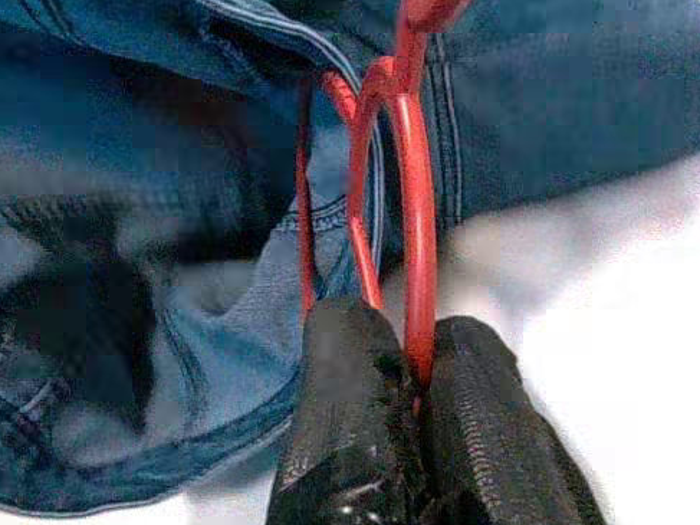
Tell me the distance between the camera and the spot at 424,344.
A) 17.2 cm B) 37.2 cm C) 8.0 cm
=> C)
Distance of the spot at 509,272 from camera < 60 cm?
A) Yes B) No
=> A)
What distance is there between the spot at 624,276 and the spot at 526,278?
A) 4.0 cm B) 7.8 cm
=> A)
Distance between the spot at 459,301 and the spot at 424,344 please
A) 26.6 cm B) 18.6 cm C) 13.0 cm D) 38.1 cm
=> B)
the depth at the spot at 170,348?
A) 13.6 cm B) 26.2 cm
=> B)
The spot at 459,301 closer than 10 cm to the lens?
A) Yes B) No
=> B)
